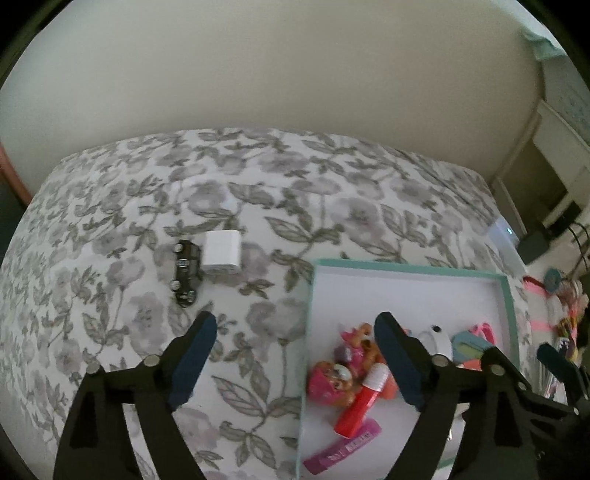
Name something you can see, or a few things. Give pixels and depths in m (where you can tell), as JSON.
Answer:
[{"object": "white charger cube", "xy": [222, 251], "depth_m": 0.228}, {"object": "pink strip", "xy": [341, 449]}, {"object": "black toy car", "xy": [185, 271], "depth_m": 0.210}, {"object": "red tube", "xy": [360, 406], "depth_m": 0.155}]

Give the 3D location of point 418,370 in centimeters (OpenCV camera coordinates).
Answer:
(4.5, 4.2, 6.5)

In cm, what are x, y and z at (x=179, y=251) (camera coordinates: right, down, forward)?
(-12.2, -0.2, 21.9)

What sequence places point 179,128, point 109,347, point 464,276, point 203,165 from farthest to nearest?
point 179,128 > point 203,165 > point 464,276 > point 109,347

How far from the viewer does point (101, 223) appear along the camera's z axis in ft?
0.896

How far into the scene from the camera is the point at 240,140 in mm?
367

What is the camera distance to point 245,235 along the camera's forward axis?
268 mm

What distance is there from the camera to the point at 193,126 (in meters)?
0.410

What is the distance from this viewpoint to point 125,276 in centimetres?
23.3

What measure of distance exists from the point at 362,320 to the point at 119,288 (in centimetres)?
29.6

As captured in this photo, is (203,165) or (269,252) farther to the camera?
(203,165)

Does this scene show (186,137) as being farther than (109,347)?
Yes

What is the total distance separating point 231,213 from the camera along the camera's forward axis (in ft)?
0.932

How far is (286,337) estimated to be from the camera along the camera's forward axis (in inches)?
8.41

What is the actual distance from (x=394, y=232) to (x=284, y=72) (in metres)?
0.340

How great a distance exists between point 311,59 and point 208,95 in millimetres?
215

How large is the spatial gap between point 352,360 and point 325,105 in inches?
16.65

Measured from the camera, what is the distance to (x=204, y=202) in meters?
0.285
